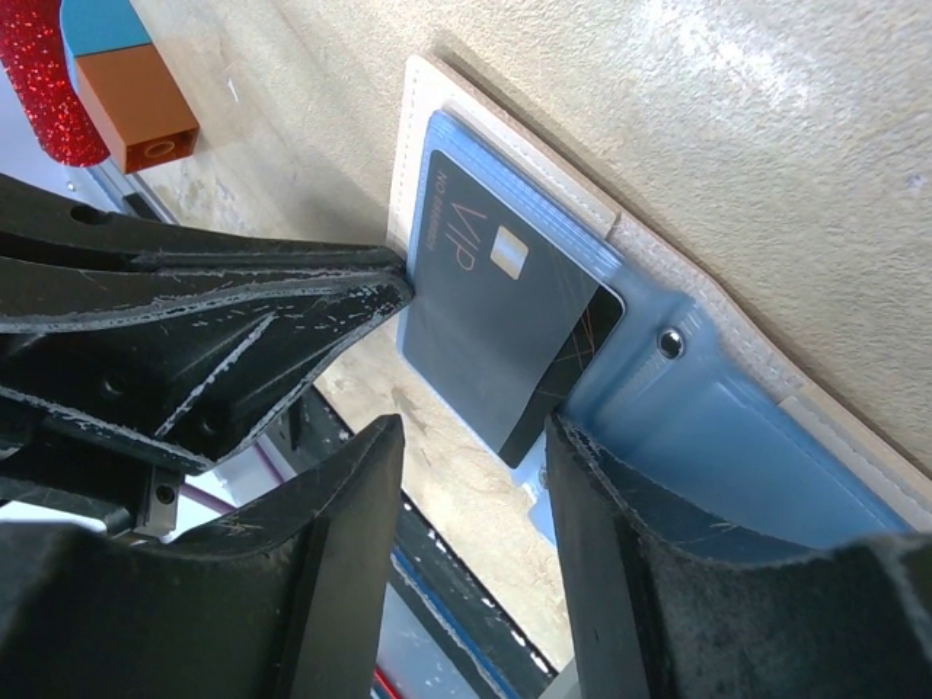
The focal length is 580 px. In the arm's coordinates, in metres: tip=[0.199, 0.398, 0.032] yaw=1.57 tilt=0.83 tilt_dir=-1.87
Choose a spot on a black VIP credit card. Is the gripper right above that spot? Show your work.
Black VIP credit card: at (506, 326)
Going straight down, the gripper lands at: (509, 402)
Gap right in the picture ≈ 0.000 m
Gap up in the picture ≈ 0.026 m
Picture right, in the arm's axes = (cos(yaw), sin(yaw)) = (cos(1.57), sin(1.57)) = (0.001, 1.000)
Picture up, in the arm's axes = (-sin(yaw), cos(yaw)) = (-1.000, 0.001)
Move = gap right * picture right + gap up * picture up = 0.000 * (0.001, 1.000) + 0.026 * (-1.000, 0.001) = (-0.026, 0.000) m
New position = tip + move = (0.199, 0.398) + (-0.026, 0.000) = (0.173, 0.398) m
Length of the move = sqrt((-0.026)^2 + 0.000^2) = 0.026 m
Lined up (within 0.02 m)? 0.026 >= 0.02, so no
